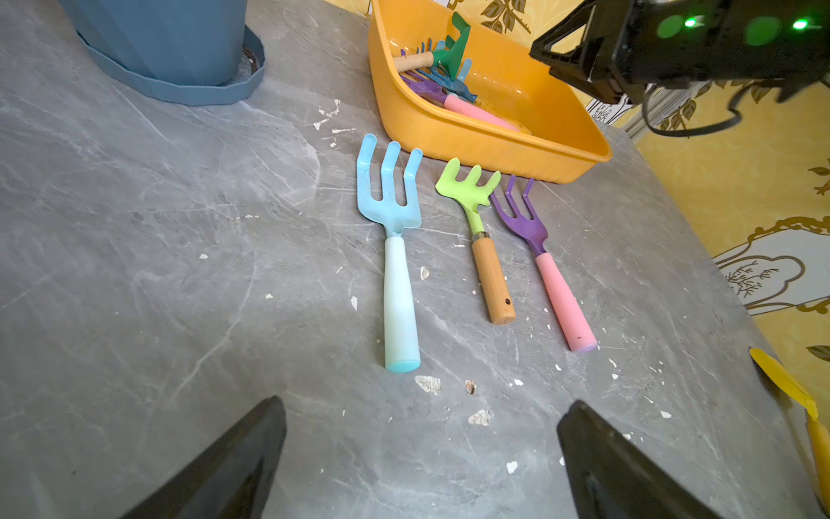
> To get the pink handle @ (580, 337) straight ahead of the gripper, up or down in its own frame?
down
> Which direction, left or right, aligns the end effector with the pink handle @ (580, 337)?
right
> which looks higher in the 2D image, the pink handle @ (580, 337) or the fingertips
the pink handle @ (580, 337)
